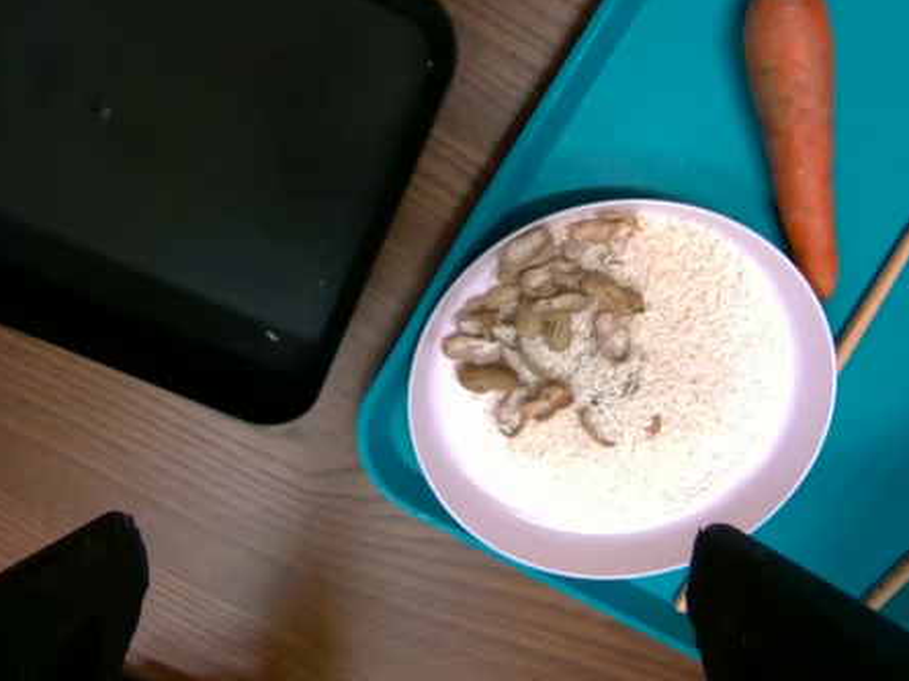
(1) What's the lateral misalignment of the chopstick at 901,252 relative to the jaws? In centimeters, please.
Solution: 20.6 right
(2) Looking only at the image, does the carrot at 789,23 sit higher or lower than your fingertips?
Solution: higher
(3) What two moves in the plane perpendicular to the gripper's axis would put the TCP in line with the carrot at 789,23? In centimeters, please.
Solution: 13.3 right; 6.2 up
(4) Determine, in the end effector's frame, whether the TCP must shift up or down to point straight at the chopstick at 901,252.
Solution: down
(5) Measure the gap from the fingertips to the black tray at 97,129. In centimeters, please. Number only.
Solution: 26.1
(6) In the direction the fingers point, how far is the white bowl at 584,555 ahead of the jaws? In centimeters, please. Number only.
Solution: 17.1
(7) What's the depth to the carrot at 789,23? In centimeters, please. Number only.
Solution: 23.6
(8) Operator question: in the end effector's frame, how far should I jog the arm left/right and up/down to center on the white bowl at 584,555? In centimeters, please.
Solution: 8.1 right; 17.8 down
